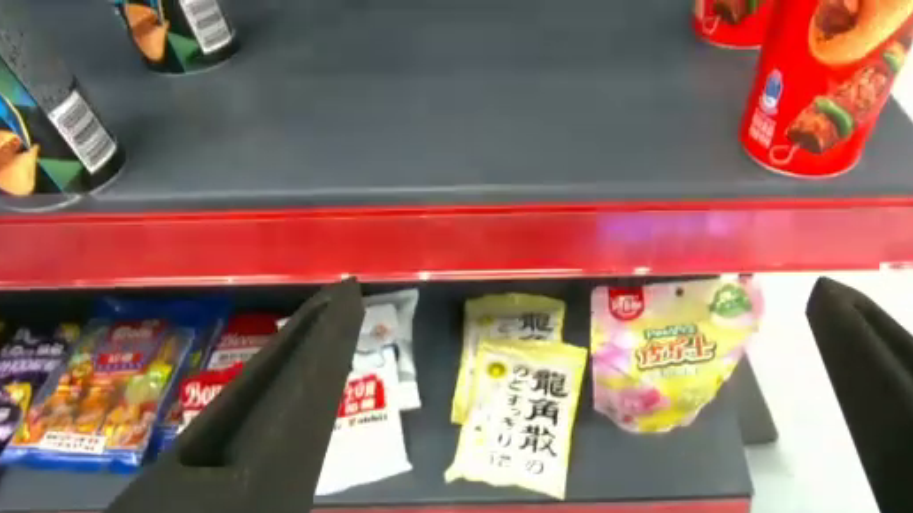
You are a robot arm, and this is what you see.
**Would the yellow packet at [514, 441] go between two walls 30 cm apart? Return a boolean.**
true

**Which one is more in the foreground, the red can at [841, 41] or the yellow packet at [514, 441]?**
The red can, by the look of it.

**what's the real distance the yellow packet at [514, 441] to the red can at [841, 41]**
They're about 50.1 cm apart.

